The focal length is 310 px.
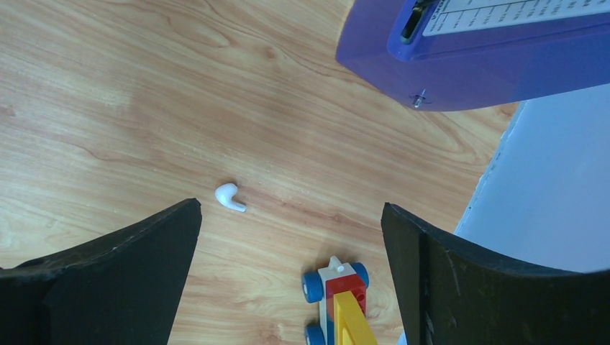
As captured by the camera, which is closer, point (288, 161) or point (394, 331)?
point (288, 161)

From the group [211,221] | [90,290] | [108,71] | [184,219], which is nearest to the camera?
[90,290]

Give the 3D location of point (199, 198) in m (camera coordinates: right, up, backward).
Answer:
(-0.085, -0.023, -0.255)

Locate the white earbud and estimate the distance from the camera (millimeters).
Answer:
[229, 196], 250 millimeters

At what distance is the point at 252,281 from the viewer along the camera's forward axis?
11.43 inches

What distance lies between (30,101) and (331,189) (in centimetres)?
23.5

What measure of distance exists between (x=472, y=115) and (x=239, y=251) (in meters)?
0.27

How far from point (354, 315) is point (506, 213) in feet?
0.80

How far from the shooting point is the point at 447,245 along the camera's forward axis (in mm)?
89

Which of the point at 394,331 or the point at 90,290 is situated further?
the point at 394,331

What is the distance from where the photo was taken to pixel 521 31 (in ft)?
0.47

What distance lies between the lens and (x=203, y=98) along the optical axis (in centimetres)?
23.6

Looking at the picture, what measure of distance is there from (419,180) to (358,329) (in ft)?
0.52

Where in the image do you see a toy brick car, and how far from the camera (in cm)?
[337, 294], 26.2 cm

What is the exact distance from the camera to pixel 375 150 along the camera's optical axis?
0.29m

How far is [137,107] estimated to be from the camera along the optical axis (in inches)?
8.84

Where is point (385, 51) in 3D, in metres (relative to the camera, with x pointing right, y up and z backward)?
(0.054, 0.078, -0.201)

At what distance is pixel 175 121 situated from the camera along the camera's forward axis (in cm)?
23.5

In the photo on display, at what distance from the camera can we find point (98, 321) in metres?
0.08
